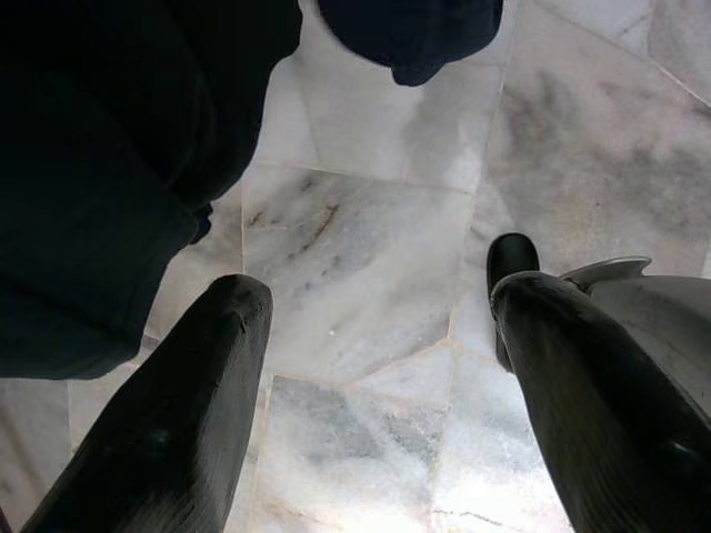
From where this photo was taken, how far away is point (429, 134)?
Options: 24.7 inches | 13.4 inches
24.7 inches
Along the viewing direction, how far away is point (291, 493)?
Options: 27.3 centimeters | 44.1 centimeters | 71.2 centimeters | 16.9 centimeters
71.2 centimeters
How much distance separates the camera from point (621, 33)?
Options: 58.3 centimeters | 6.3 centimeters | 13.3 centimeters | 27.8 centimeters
58.3 centimeters
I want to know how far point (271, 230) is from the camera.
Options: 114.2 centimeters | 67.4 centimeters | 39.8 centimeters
67.4 centimeters
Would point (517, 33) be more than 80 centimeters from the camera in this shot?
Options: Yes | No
No
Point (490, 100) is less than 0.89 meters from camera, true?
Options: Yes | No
Yes
